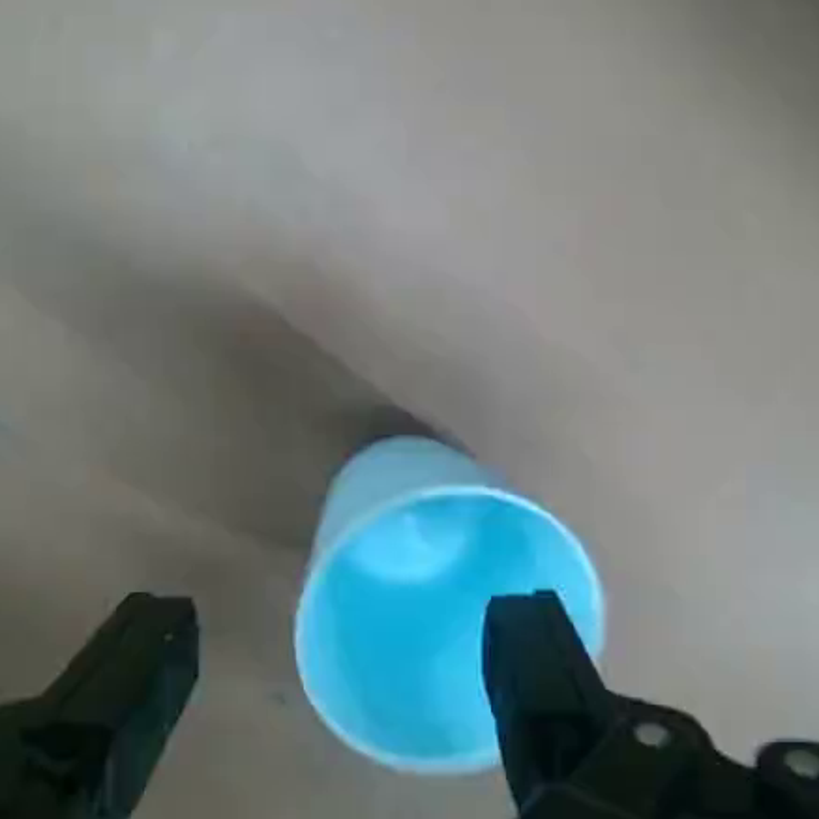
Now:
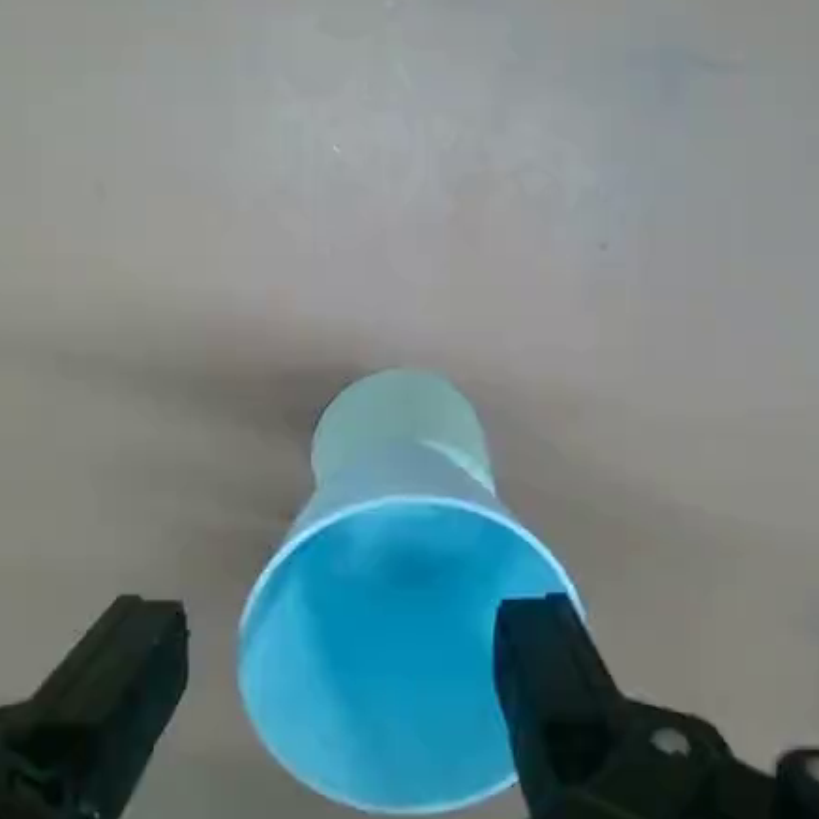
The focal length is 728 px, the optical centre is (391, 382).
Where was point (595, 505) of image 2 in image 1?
out of view
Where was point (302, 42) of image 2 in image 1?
out of view
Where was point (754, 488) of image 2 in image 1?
out of view
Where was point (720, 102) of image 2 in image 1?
[1, 473]
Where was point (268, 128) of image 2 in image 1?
out of view
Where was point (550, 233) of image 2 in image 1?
out of view
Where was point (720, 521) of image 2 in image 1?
out of view
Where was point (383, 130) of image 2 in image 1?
out of view
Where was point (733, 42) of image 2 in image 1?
[32, 413]
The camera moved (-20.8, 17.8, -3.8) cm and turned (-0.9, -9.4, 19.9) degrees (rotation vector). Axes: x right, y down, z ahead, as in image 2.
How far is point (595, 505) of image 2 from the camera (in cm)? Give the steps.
In image 1: out of view, so can't triangulate
Depth ≈ 32.8 cm
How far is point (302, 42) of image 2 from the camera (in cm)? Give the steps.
In image 1: out of view, so can't triangulate
Depth ≈ 28.8 cm
